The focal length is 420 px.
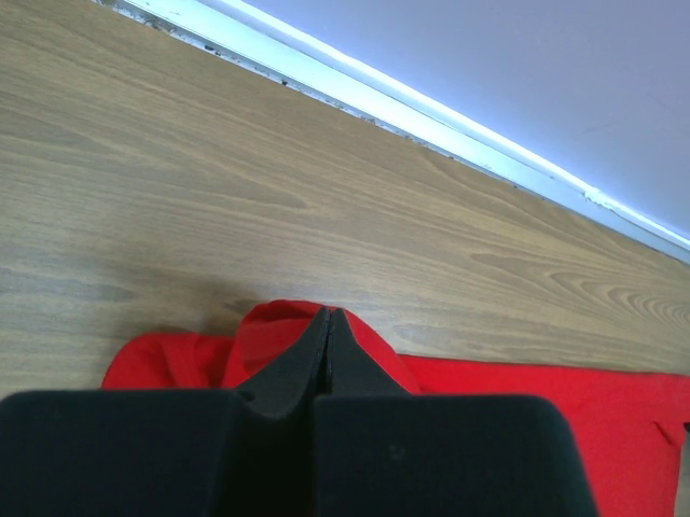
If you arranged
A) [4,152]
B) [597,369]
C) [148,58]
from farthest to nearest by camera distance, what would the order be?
[597,369] → [148,58] → [4,152]

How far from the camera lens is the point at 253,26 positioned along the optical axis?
10.63 inches

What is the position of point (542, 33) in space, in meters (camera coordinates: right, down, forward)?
(0.108, -0.128, 0.232)

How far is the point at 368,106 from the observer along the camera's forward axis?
1.004 ft

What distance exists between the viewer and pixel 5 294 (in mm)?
204

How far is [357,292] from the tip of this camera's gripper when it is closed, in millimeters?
146

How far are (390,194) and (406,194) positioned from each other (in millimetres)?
14

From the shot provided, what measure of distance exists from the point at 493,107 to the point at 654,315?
0.33 meters

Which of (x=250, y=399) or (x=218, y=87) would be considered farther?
(x=218, y=87)

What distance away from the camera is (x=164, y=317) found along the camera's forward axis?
0.778ft

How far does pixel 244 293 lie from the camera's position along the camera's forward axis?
0.846 feet

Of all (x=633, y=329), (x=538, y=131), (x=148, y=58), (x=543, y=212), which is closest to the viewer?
(x=148, y=58)

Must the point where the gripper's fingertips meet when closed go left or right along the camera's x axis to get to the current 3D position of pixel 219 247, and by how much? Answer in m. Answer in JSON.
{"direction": "left", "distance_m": 0.070}

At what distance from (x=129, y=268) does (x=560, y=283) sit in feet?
1.18

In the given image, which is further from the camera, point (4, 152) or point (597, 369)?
point (597, 369)

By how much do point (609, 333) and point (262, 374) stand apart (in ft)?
1.48

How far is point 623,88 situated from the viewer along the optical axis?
267 mm

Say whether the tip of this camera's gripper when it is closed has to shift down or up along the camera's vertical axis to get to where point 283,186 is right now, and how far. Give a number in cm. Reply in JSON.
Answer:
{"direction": "up", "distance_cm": 6.8}

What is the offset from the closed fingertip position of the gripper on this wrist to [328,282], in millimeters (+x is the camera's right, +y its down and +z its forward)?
(-7, -6, 135)

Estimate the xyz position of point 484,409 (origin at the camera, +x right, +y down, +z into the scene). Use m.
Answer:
(0.010, 0.011, 0.032)

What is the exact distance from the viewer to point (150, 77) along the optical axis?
9.23 inches

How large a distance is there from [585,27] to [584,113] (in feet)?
0.31

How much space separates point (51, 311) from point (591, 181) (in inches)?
17.78

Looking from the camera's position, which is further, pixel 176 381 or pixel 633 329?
pixel 633 329

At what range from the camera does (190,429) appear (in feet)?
0.10

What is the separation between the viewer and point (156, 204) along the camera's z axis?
0.773 feet

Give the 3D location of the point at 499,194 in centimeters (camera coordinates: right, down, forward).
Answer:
(13.0, -5.9, 36.0)
